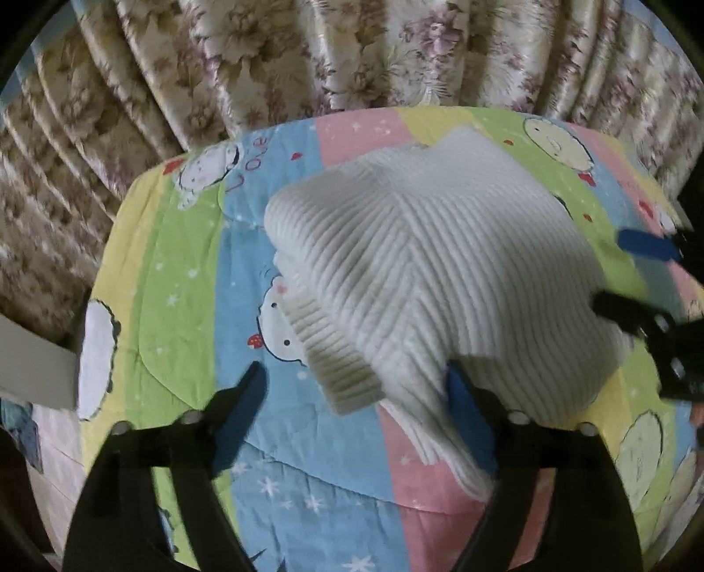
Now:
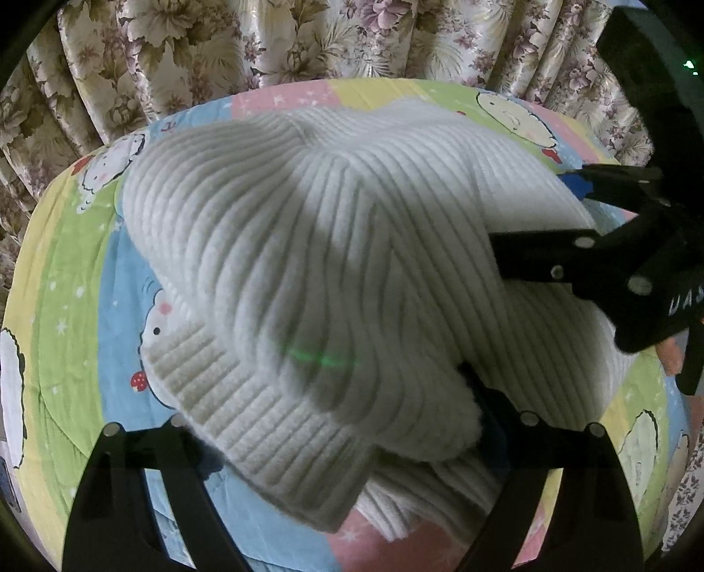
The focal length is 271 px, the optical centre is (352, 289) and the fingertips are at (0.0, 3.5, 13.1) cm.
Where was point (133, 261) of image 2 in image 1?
[249, 253]
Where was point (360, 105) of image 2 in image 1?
[425, 137]
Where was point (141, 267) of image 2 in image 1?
[257, 257]
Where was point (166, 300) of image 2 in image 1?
[283, 284]
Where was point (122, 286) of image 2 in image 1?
[240, 271]
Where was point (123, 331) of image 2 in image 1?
[242, 304]
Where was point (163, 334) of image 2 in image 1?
[280, 307]
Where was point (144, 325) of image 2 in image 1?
[263, 301]
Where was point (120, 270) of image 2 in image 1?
[236, 258]
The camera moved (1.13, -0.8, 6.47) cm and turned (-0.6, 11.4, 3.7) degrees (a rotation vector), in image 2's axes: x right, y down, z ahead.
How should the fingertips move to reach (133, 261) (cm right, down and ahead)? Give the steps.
Same point in image 1: (249, 253)
Lens distortion: too large to triangulate
Depth: about 13.6 cm
Right of the camera: about -14.6 cm
Down from the camera: about -1.9 cm
Offset = (right, down, depth) - fingertips = (-14.6, -1.9, 13.6) - (0.0, 3.5, 13.1) = (-14.6, -5.4, 0.5) cm
Between the fingers? no
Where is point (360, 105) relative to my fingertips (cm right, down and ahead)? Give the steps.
Same point in image 1: (425, 137)
Lens distortion: too large to triangulate
Depth: about 22.7 cm
Right of the camera: about 0.8 cm
Down from the camera: about -18.5 cm
Offset = (right, down, depth) - fingertips = (0.8, -18.5, 22.7) - (0.0, 3.5, 13.1) = (0.8, -22.0, 9.6) cm
Between the fingers? no
